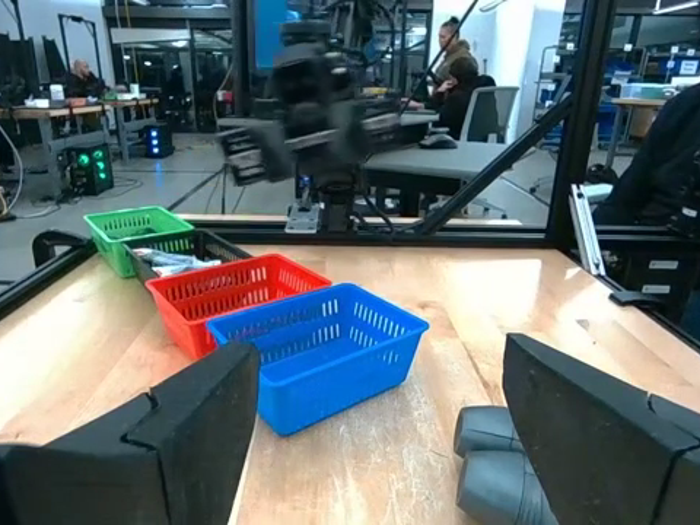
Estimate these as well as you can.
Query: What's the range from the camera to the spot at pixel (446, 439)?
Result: Roughly 34 cm.
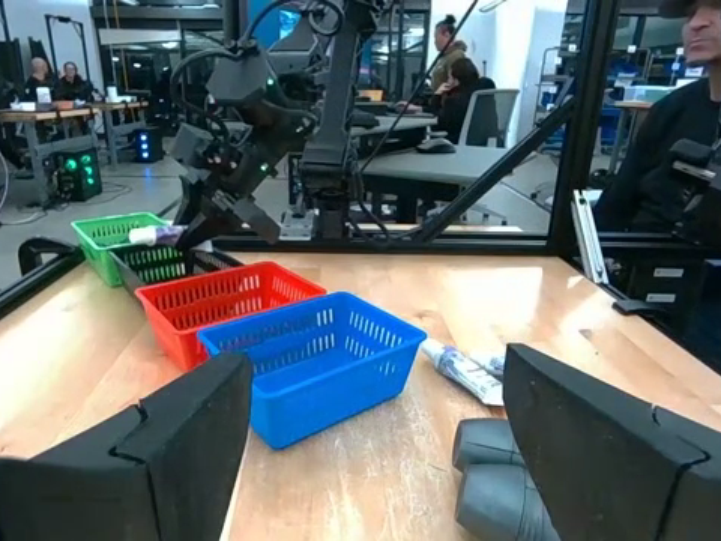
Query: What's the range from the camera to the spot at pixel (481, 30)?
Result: Roughly 396 cm.
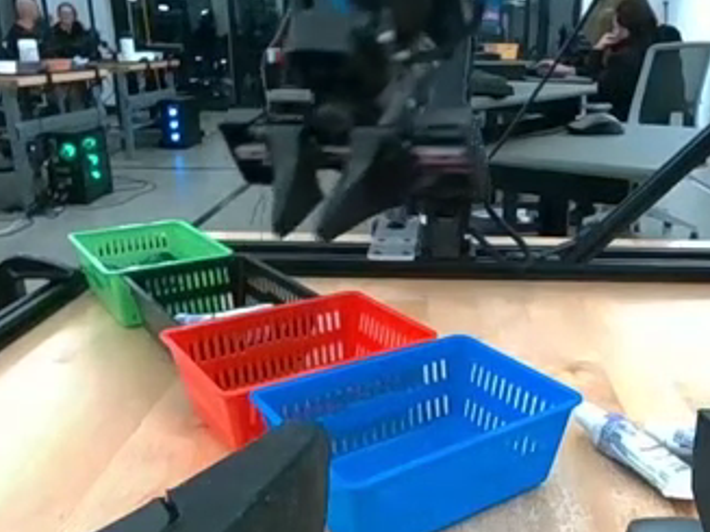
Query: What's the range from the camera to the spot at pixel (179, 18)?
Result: Roughly 443 cm.
